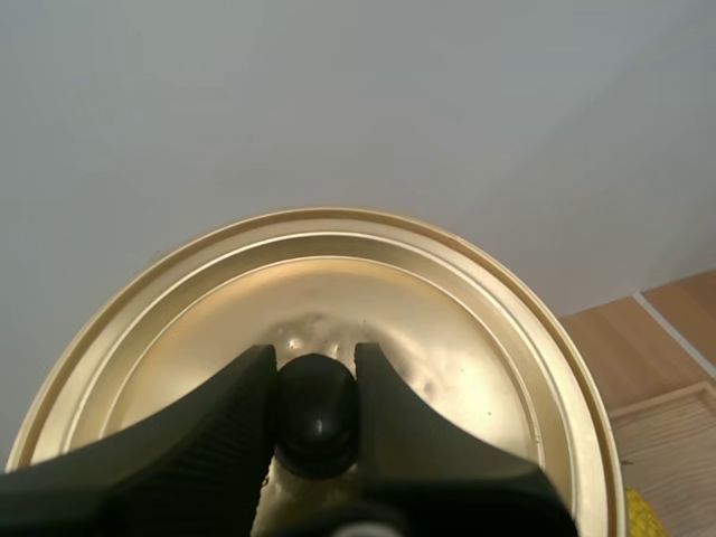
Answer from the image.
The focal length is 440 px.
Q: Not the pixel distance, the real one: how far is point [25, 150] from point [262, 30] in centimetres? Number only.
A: 17.3
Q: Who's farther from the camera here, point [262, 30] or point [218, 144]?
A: point [218, 144]
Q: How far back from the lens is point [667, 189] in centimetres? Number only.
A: 48.8
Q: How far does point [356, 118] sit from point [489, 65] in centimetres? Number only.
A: 10.9
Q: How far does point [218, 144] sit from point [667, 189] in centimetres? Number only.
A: 48.1
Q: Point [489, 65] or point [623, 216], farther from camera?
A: point [623, 216]
